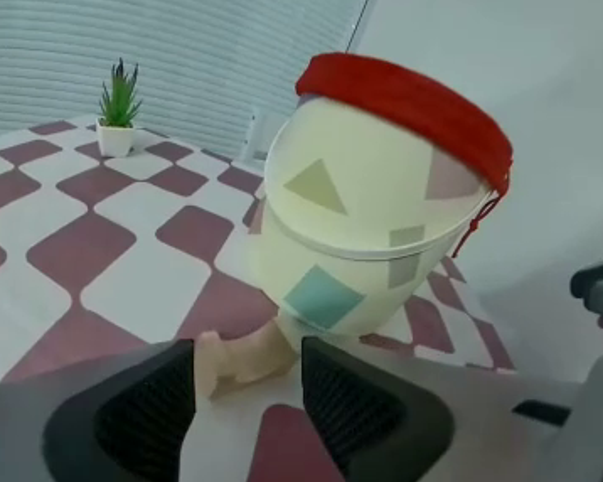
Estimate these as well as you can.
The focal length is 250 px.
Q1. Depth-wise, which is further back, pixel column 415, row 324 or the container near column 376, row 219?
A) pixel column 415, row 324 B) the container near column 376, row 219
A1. A

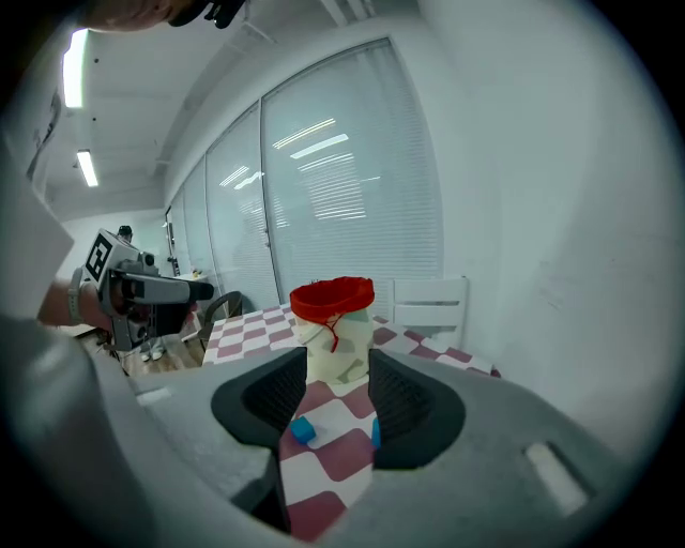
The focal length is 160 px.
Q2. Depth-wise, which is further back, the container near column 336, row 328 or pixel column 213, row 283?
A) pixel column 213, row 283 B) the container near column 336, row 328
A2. A

